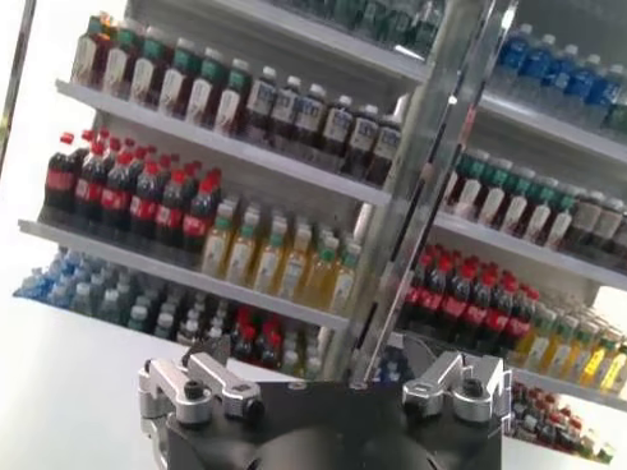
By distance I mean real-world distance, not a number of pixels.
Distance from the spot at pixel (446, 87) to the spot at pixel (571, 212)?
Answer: ~57 centimeters
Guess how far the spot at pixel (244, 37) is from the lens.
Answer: ~129 centimeters
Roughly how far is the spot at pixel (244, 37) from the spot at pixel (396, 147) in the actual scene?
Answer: ~59 centimeters
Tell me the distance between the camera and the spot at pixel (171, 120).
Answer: ~103 centimeters
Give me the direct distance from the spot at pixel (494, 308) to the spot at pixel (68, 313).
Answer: ~110 centimeters
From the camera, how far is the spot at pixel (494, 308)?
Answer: ~123 centimeters
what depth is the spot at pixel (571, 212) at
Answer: ~126 centimeters
